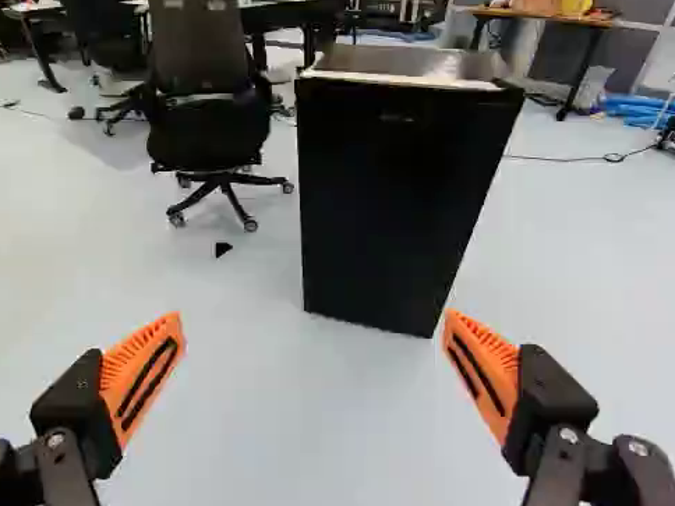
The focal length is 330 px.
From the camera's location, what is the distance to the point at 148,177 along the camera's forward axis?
6.228ft

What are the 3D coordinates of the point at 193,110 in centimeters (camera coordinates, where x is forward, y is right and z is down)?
(138.0, -62.4, -61.5)

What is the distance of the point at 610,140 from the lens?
8.117 ft

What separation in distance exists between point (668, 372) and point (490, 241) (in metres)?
0.714

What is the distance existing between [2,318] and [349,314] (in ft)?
4.151

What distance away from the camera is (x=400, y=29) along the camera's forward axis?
5412mm

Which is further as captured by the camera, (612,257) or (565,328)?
(612,257)

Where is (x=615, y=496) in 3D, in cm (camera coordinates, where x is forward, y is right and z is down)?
(10.7, 8.6, 7.6)

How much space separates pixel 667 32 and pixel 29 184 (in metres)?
4.483

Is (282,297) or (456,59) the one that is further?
(282,297)

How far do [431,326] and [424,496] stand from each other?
458mm

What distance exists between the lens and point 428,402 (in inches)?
39.06

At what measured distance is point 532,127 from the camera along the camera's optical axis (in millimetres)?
2599

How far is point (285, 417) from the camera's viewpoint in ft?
3.058

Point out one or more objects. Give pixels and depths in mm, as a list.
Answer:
- black office chair (201, 128): 1279 mm
- pale floor (274, 414): 935 mm
- compact black mini fridge (392, 213): 859 mm

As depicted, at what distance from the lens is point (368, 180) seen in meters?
0.812

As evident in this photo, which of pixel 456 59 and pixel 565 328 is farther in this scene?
pixel 565 328

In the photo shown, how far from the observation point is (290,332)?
114.0cm
